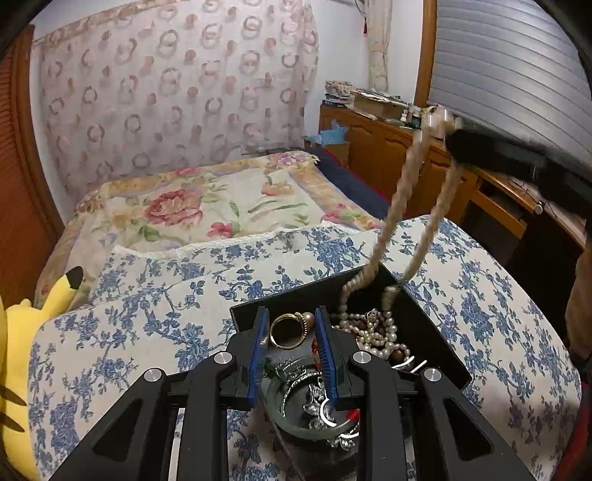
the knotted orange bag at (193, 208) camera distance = Not in view
measured distance the spot at pixel (421, 186) to the spot at pixel (191, 315) = 1.457 m
point-to-point distance the blue floral quilt at (141, 300)–the spot at pixel (374, 278) = 0.233 m
